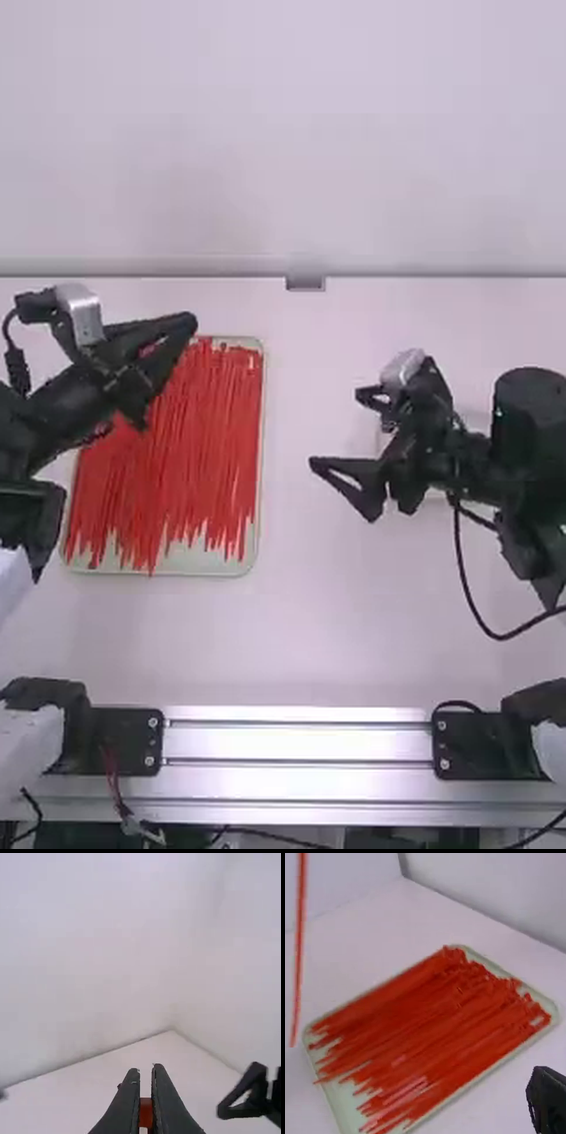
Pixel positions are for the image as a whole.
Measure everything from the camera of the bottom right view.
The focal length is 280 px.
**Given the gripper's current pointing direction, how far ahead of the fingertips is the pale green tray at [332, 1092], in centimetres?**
Approx. 23 cm.

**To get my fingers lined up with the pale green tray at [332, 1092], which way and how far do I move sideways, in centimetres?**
I'd say 9 cm to the left.

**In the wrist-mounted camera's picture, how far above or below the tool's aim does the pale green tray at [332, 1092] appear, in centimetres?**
26 cm down in the tool frame.

